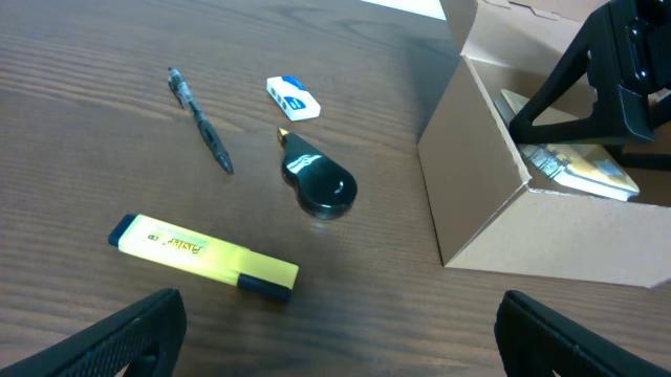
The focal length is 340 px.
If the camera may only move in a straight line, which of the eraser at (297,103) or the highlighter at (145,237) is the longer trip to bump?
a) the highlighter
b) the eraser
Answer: b
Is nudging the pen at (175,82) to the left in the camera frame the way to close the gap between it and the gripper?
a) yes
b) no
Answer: b
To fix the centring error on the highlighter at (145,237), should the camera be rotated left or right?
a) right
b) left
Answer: b
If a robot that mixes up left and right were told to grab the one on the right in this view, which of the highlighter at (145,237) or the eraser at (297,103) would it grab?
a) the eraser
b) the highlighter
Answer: b
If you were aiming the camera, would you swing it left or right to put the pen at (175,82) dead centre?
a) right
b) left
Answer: b
